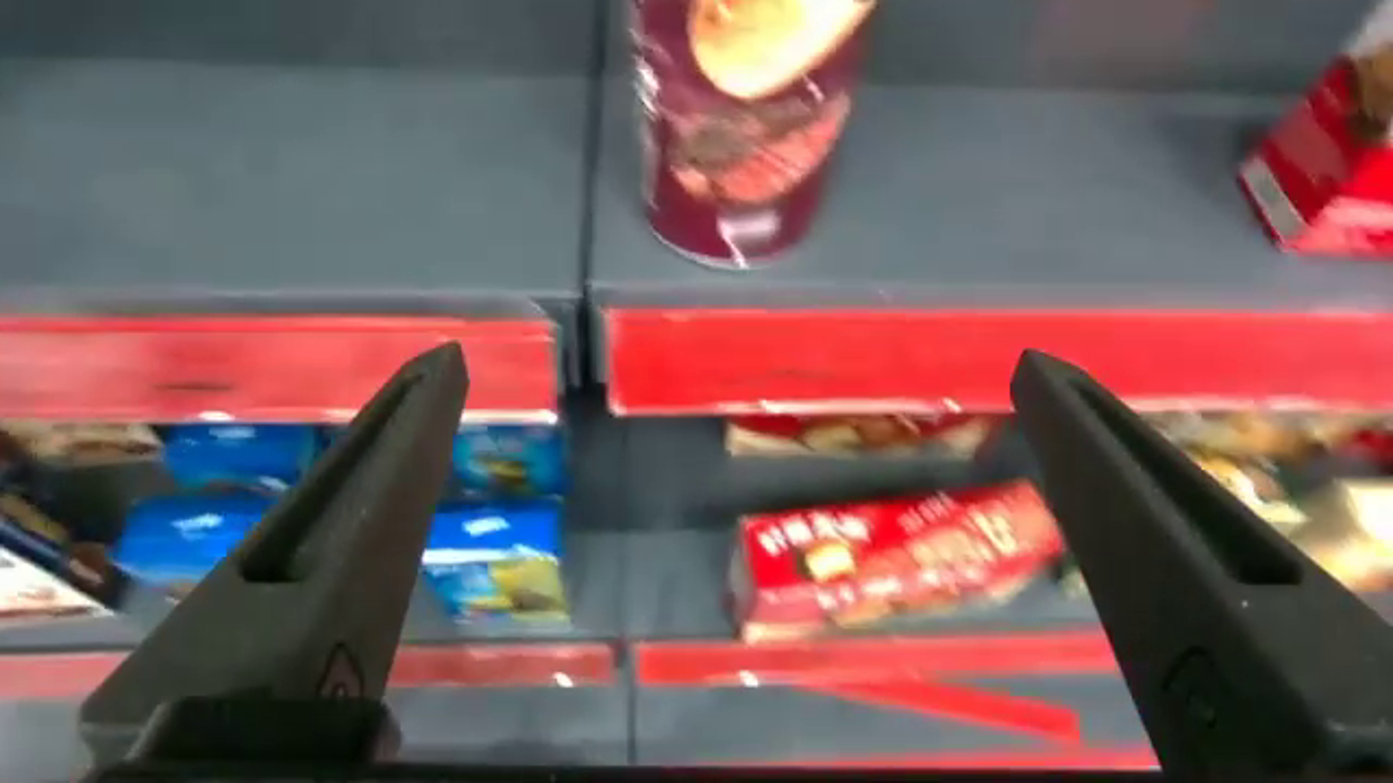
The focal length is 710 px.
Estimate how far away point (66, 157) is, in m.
0.271
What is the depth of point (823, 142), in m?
0.215
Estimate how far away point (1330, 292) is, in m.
0.253
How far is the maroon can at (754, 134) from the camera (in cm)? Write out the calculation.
True size ≈ 6.0 cm
Endpoints: (643, 134), (839, 134)
Apparent size = 839 - 643 = 196 px
Depth = focal length × true size / apparent size = 710 × 6.0 / 196 = 21.7 cm
